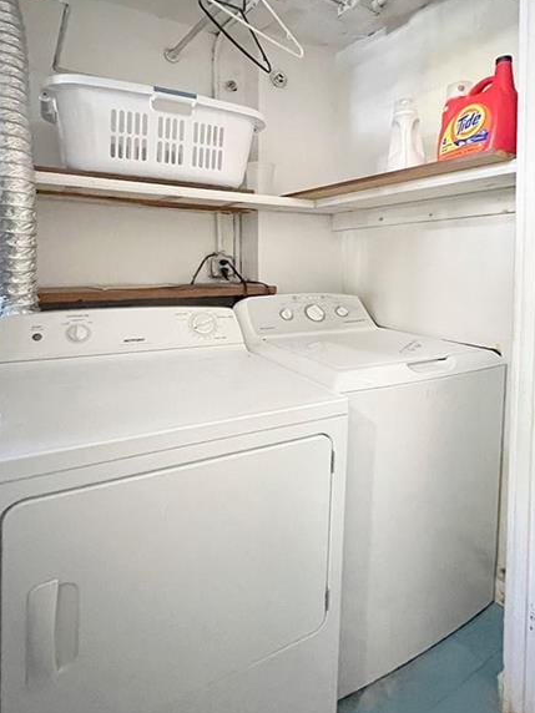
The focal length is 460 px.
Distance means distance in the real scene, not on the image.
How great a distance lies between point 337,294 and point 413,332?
15.3 inches

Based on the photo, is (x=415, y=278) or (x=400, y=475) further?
(x=415, y=278)

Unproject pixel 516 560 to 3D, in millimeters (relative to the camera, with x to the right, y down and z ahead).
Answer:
(668, 544, 1276)

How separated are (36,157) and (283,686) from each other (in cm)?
198

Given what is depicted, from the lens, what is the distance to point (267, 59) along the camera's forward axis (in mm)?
2136

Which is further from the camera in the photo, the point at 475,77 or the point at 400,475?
the point at 475,77

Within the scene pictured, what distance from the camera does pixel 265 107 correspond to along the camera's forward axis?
2.17 m

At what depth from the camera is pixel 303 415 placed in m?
1.10

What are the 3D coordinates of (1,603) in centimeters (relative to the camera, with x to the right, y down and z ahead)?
(-46, 43, 81)

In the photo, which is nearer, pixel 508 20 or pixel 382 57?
pixel 508 20

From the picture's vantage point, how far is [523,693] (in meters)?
1.30

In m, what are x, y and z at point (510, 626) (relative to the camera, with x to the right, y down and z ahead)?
(0.66, 0.74, 1.31)

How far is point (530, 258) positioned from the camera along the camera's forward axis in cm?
117

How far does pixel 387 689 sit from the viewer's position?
1470 millimetres

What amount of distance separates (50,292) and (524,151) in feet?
5.13

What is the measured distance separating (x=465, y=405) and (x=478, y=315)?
420 millimetres

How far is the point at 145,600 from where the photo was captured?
0.93 meters

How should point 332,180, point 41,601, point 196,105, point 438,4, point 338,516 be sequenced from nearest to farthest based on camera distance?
point 41,601 → point 338,516 → point 196,105 → point 438,4 → point 332,180

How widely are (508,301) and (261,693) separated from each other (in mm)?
1440

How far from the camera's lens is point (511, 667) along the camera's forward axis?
1.32m

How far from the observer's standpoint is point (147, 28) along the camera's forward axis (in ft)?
6.30

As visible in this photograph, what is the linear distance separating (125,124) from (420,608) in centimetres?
187

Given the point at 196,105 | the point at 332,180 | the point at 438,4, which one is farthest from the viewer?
the point at 332,180
